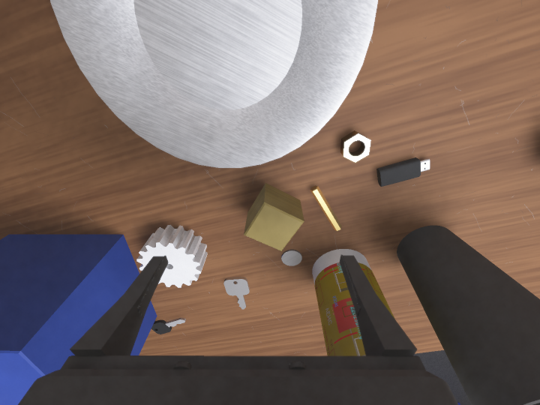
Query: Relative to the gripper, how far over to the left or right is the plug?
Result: Probably 9.6 cm to the right.
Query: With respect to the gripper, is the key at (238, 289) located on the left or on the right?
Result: Left, as far as I can tell.
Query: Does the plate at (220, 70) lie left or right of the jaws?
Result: left
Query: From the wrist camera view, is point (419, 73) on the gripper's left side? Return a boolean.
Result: False
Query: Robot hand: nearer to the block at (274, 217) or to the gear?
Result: It's the block.
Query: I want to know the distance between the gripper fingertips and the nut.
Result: It's 9.8 cm.
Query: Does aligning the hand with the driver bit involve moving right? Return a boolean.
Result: True
